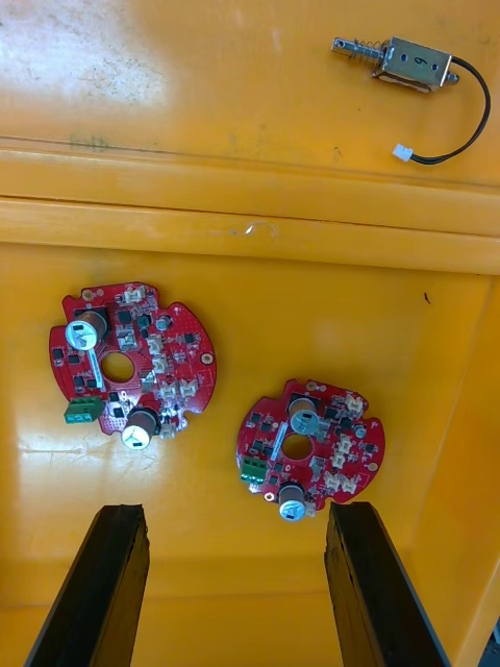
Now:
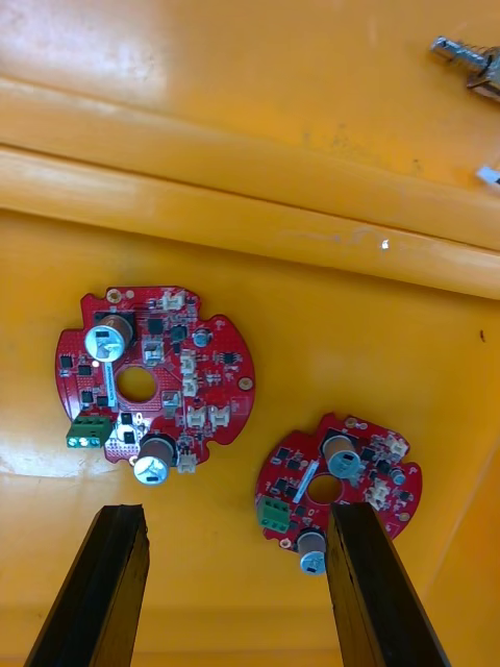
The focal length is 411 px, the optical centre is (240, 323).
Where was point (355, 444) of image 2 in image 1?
[317, 405]
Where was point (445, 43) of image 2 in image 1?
[342, 43]
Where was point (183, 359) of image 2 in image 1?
[150, 342]
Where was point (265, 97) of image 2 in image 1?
[190, 112]
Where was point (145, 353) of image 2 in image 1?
[120, 340]
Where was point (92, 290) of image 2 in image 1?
[70, 292]
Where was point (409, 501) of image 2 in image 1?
[375, 452]
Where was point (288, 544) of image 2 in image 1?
[271, 497]
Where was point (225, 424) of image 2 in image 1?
[193, 394]
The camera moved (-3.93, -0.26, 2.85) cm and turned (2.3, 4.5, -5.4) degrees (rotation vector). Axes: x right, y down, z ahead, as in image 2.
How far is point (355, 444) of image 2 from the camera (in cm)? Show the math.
Same point in image 1: (317, 405)
Lens distortion: small
With the camera's turn undone = (317, 405) rotated by (-2.3, -4.5, 5.4) degrees = (276, 427)
Disparity in x = 276 - 355 = -79 px
Pixels from centre = 276 - 240 = 36 px
Depth = (focal length * move right - pixels from centre * move ahead) / disparity = (411 * (-3.93) - 36 * 2.85) / (-79) = (-1615.23 - 102.6) / (-79) = -1717.83 / (-79) = 21.7 cm
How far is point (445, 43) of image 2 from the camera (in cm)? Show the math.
Same point in image 1: (342, 43)
Lens distortion: small
With the camera's turn undone = (342, 43) rotated by (-2.3, -4.5, 5.4) degrees = (330, 80)
Disparity in x = 330 - 445 = -115 px
Pixels from centre = 330 - 240 = 90 px
Depth = (focal length * move right - pixels from centre * move ahead) / disparity = (411 * (-3.93) - 90 * 2.85) / (-115) = (-1615.23 - 256.5) / (-115) = -1871.73 / (-115) = 16.3 cm
